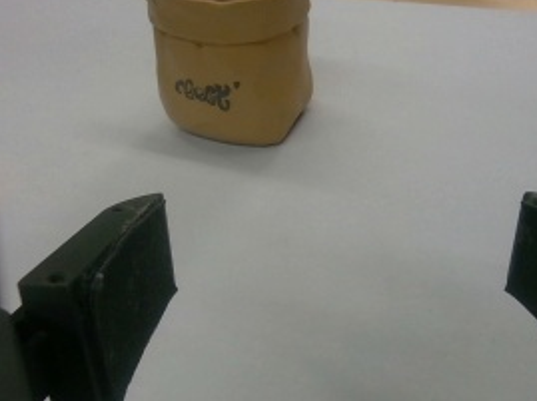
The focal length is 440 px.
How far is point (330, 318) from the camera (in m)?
0.162
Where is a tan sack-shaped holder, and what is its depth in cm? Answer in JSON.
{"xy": [230, 34], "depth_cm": 19.3}
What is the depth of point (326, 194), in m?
0.209
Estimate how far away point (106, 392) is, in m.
0.072
